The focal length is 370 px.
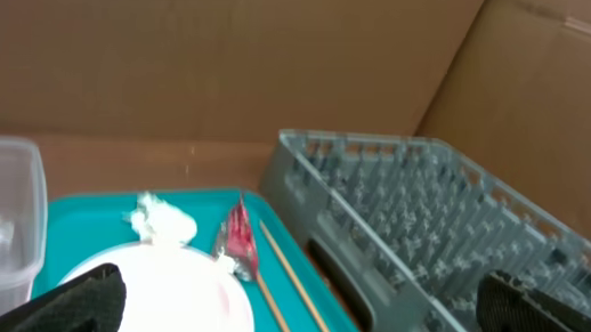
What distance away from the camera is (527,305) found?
75mm

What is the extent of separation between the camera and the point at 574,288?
2.093 feet

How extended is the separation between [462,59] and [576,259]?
1.971 feet

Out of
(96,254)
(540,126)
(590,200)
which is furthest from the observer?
(540,126)

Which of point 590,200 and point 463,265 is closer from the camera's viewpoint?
point 463,265

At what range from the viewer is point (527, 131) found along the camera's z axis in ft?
2.964

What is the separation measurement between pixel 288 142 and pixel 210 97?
7.04 inches

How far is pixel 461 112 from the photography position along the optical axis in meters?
1.039

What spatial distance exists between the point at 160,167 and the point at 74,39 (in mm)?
220

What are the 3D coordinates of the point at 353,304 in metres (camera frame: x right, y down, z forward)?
(0.075, 0.178, 0.484)

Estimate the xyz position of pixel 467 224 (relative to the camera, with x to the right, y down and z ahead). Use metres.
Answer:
(0.316, 0.107, 0.678)

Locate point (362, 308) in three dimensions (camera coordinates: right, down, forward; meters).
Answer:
(0.083, 0.176, 0.463)

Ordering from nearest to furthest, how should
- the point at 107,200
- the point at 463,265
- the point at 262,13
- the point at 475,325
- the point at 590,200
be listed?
the point at 107,200
the point at 475,325
the point at 463,265
the point at 262,13
the point at 590,200

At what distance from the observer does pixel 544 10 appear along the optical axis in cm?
87.6

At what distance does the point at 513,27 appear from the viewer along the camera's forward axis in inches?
36.64

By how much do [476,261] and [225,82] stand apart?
531 mm

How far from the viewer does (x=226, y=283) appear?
0.417 m

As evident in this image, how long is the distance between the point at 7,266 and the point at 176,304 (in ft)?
0.526

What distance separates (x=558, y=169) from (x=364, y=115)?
467 millimetres

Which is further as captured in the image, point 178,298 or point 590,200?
point 590,200

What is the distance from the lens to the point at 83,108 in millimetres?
582

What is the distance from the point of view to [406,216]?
645 millimetres

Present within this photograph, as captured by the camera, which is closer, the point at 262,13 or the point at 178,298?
the point at 178,298
